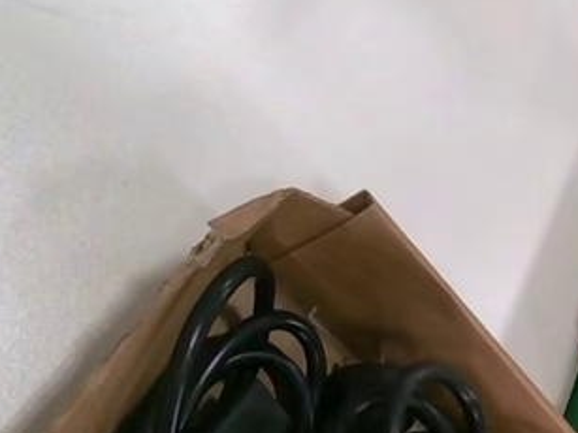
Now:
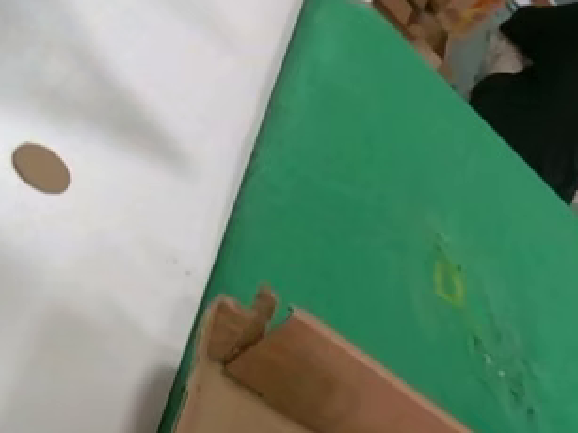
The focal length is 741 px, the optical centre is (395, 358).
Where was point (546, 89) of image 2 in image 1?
out of view
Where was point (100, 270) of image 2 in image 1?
out of view
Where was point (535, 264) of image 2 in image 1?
out of view
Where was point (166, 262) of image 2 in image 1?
out of view
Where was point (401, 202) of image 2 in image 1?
out of view
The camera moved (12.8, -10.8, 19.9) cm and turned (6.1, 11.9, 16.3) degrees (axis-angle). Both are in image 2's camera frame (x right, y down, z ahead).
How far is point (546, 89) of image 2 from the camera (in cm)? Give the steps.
In image 1: out of view, so can't triangulate
Estimated depth ~ 213.8 cm
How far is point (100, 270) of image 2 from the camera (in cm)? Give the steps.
In image 1: out of view, so can't triangulate
Estimated depth ~ 32.7 cm
